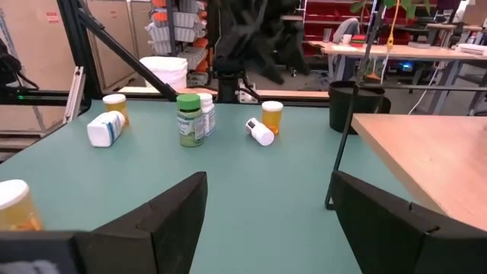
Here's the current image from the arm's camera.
To slide the green bottle at (190, 113) horizontally in the image until it touches the white cap at (14, 187), which way does the green bottle at (190, 113) move, left or right?
(A) left
(B) right
(A) left
Suppose the green bottle at (190, 113) and the white cap at (14, 187) were shifted, keeping their distances from the camera, so it looked straight through both. Which would be at the back, the white cap at (14, 187) or the green bottle at (190, 113)?
(A) the white cap
(B) the green bottle
(B) the green bottle
With image x growing to the right, if the target is the green bottle at (190, 113) and the gripper is at the white cap at (14, 187), is the error (target x minus gripper x) negative or positive?
(A) negative
(B) positive
(B) positive
If a function returns true when its first argument is nearer the camera, does `check(the white cap at (14, 187), the green bottle at (190, 113))` return true?
(A) yes
(B) no
(A) yes
